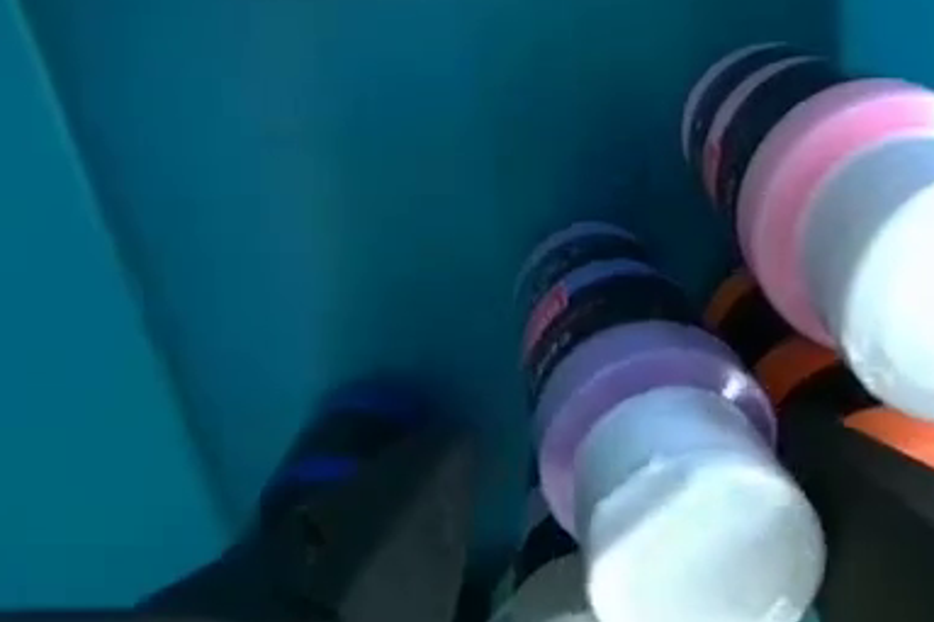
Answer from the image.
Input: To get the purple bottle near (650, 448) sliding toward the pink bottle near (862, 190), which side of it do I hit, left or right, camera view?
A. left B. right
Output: A
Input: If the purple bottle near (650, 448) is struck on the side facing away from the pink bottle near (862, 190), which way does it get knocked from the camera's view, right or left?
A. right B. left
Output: A
